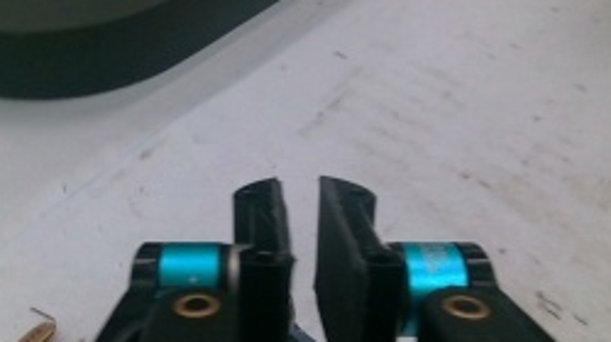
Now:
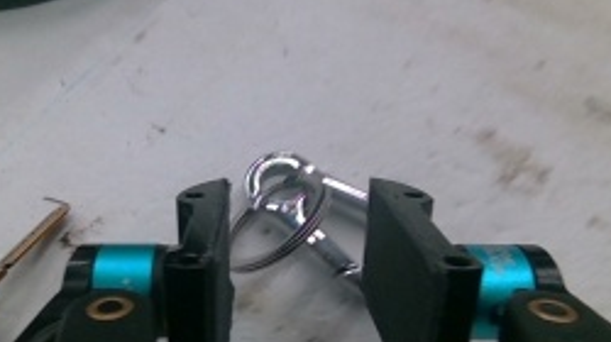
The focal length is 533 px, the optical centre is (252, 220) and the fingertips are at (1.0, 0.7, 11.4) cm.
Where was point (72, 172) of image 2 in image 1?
[62, 285]
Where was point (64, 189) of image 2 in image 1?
[53, 302]
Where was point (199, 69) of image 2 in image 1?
[197, 199]
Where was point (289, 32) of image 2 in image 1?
[286, 177]
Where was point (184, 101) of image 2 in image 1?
[179, 230]
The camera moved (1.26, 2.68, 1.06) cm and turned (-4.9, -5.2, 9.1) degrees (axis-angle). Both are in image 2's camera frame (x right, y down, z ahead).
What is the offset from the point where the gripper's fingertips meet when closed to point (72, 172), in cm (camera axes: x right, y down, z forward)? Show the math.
In image 1: (62, 285)
Lens distortion: small
Corrected for the turn = (62, 285) rotated by (4.9, 5.2, -9.1) degrees = (125, 263)
Parallax in y = 263 − 172 = 91 px
Pixels from centre = 263 − 220 = 43 px
Depth = (focal length × move down − pixels from centre × move ahead) ÷ parallax = (533 × 2.68 − 43 × 1.06) ÷ 91 = (1428.44 − 45.58) ÷ 91 = 1382.86 ÷ 91 = 15.2 cm
Right of the camera = (x − centre x) × depth ÷ focal length = (72 − 252) × 15.2 ÷ 533 = -5.1 cm
Down from the camera = (y − centre y) × depth ÷ focal length = (172 − 220) × 15.2 ÷ 533 = -1.4 cm
From the fingertips = (right, down, depth) − fingertips = (-5.1, -1.4, 15.2) − (1.0, 0.7, 11.4) = (-6.1, -2.1, 3.8) cm
Would closing now pinch that exact spot? no
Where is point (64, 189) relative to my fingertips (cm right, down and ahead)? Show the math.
In image 1: (53, 302)
Lens distortion: small
Corrected for the turn = (53, 302) rotated by (4.9, 5.2, -9.1) degrees = (119, 280)
Parallax in y = 280 − 189 = 91 px
Pixels from centre = 280 − 220 = 60 px
Depth = (focal length × move down − pixels from centre × move ahead) ÷ parallax = (533 × 2.68 − 60 × 1.06) ÷ 91 = (1428.44 − 63.6) ÷ 91 = 1364.84 ÷ 91 = 15.0 cm
Right of the camera = (x − centre x) × depth ÷ focal length = (64 − 252) × 15.0 ÷ 533 = -5.3 cm
Down from the camera = (y − centre y) × depth ÷ focal length = (189 − 220) × 15.0 ÷ 533 = -0.9 cm
From the fingertips = (right, down, depth) − fingertips = (-5.3, -0.9, 15.0) − (1.0, 0.7, 11.4) = (-6.3, -1.6, 3.6) cm
Would closing now pinch that exact spot? no
